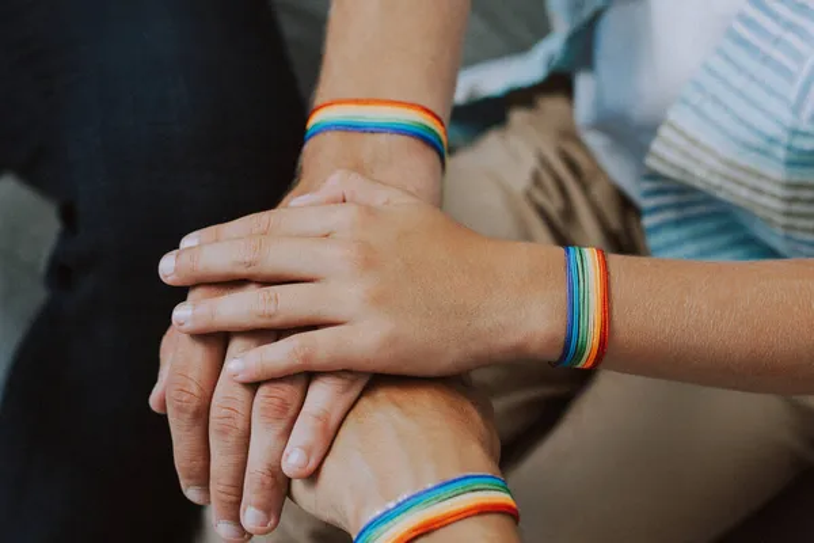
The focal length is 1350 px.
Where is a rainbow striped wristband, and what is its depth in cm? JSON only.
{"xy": [380, 121], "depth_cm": 61.4}
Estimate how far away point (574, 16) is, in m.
0.714
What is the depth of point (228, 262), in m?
0.559
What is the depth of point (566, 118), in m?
0.743
